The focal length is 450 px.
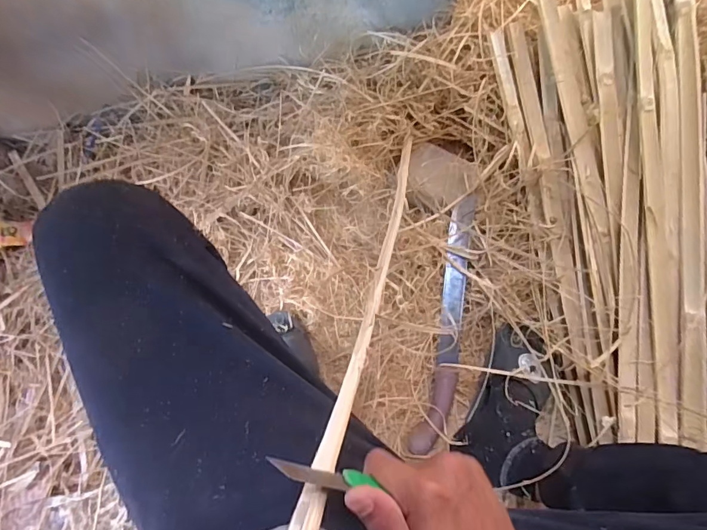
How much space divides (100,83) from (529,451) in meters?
0.934

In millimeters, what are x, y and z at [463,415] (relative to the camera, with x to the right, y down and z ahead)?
(172, 235, 699)

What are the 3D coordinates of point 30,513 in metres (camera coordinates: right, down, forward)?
(-0.460, 0.353, 0.638)

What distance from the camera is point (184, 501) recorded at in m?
0.307

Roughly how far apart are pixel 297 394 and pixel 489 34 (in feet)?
2.492

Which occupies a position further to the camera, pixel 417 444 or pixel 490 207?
pixel 490 207

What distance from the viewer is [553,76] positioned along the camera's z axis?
757mm

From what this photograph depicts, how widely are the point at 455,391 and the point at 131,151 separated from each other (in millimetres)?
728

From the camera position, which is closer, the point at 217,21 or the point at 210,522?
the point at 210,522

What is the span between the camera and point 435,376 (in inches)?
27.31

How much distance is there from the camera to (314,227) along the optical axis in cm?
80.8

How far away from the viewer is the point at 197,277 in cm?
33.3

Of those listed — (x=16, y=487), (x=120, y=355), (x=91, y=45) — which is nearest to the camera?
(x=120, y=355)

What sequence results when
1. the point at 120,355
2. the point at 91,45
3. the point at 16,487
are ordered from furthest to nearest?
the point at 91,45
the point at 16,487
the point at 120,355

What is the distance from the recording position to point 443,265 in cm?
73.6

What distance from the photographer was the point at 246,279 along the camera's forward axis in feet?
2.555

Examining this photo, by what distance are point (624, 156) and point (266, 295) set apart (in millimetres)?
619

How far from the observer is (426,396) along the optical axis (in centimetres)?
68.6

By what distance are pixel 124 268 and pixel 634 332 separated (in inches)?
25.49

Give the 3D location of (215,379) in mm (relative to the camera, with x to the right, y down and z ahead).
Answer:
(-98, 82, 319)

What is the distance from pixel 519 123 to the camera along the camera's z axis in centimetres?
77.5

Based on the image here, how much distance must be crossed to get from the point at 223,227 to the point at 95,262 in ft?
1.659

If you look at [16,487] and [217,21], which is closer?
[16,487]
